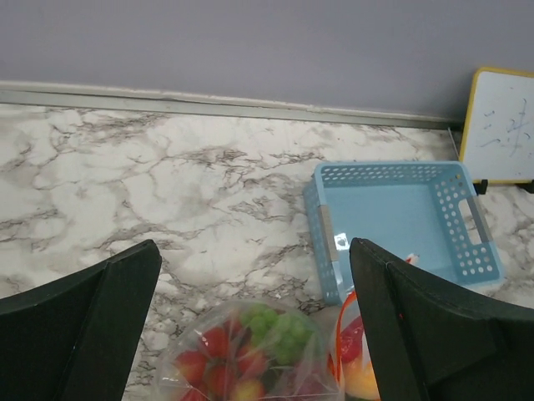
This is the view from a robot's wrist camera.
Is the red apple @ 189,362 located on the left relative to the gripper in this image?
yep

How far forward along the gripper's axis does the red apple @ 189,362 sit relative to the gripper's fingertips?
14 mm

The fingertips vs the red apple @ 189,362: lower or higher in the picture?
higher

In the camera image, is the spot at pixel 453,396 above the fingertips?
nope

